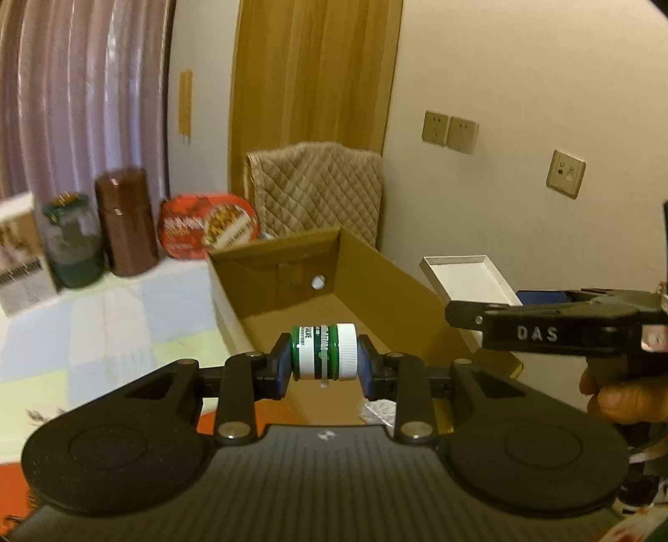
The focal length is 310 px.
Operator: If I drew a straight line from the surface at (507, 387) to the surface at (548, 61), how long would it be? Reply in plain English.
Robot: roughly 78.1 centimetres
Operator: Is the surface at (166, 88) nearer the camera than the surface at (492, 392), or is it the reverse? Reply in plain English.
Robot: the surface at (492, 392)
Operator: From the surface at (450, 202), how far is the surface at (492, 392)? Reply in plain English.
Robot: Close to 81.3 centimetres.
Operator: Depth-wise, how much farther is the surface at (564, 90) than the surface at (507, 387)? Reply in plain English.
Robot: Close to 38.5 centimetres.
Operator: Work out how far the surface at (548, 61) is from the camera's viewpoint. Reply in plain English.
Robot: About 46.0 centimetres.
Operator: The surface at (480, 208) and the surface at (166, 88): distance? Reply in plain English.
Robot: 128.8 centimetres or so.
